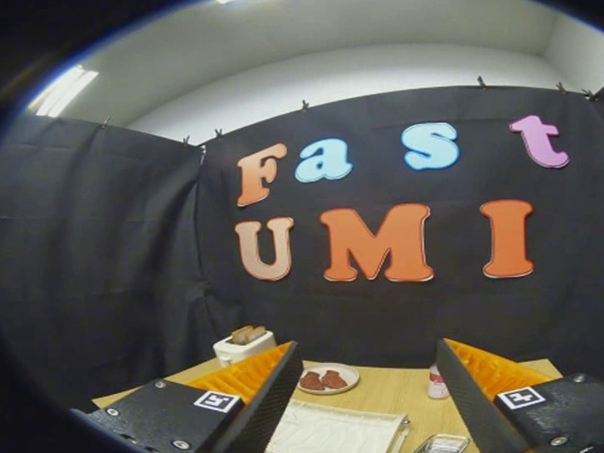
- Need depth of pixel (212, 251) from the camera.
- About 111.6 cm
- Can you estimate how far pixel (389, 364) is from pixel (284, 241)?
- About 57.9 cm
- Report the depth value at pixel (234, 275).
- About 107.1 cm
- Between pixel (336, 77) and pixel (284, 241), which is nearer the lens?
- Pixel (284, 241)
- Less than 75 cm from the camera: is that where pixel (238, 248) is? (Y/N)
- N
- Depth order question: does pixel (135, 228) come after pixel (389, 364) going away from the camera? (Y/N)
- Y
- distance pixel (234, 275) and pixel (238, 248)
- About 12.9 cm
